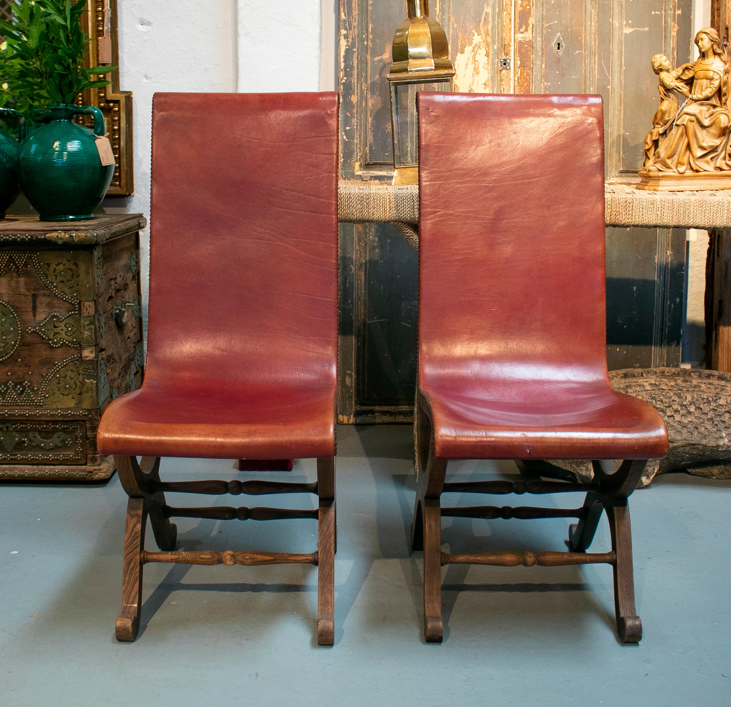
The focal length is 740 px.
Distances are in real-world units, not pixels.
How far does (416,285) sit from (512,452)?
1597 mm

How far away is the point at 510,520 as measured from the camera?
210 cm

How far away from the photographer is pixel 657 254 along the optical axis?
9.60 ft

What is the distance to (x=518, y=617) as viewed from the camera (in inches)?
64.0

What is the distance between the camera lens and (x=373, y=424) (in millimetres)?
2957

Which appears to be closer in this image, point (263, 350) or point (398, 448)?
point (263, 350)

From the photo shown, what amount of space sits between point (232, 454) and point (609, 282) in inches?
79.4

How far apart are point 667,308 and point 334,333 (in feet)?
5.67

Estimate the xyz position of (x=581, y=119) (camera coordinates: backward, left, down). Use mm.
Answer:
(-1856, -543, -589)

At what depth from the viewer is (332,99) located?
6.02 feet

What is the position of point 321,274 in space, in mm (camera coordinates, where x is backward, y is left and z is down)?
(-1818, 109, -195)

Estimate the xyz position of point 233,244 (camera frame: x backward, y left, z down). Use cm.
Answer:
(-184, 33, -27)

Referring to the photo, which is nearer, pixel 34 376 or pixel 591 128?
pixel 591 128

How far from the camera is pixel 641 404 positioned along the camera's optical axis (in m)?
1.56

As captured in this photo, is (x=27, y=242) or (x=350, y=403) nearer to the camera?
(x=27, y=242)

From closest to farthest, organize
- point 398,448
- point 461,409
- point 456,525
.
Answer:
point 461,409 < point 456,525 < point 398,448

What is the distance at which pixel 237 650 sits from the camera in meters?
1.50

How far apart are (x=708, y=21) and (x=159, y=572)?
9.08 feet

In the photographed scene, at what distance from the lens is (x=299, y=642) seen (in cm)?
153

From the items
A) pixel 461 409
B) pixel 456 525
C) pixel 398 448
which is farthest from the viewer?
pixel 398 448

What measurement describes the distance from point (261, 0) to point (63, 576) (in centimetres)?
200

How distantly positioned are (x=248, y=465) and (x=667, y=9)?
2.29 m

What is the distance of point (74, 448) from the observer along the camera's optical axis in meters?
2.30
